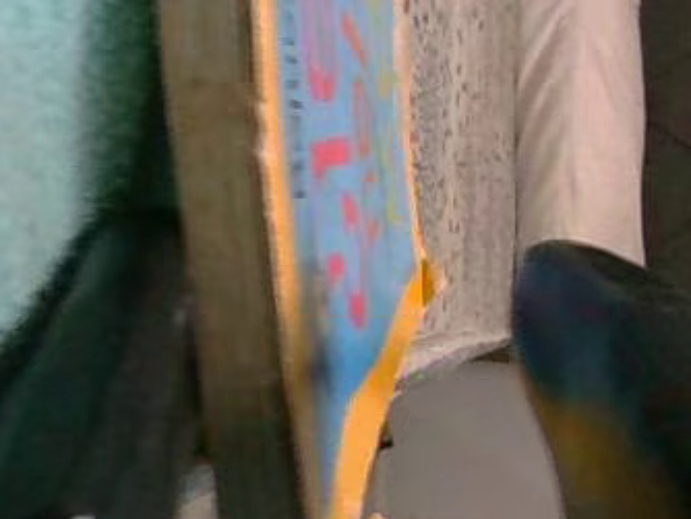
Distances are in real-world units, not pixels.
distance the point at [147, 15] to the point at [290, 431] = 4.6 cm
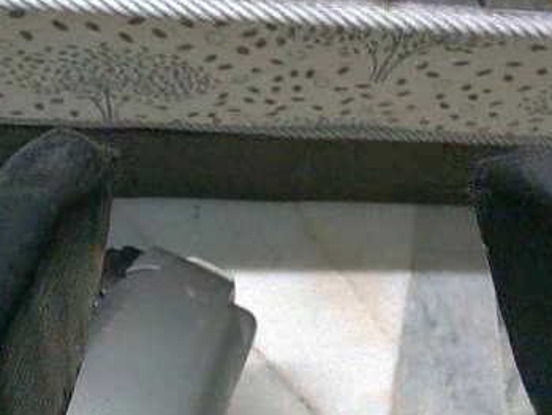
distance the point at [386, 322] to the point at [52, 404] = 58.0 cm
